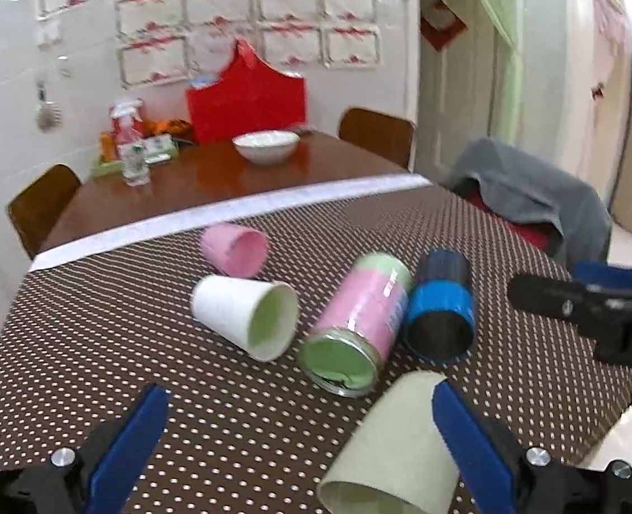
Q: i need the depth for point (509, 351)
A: roughly 0.315 m
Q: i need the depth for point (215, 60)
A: roughly 1.141 m
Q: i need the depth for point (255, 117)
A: roughly 1.131 m
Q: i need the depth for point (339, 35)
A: roughly 1.273 m
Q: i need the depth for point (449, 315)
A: roughly 0.281 m
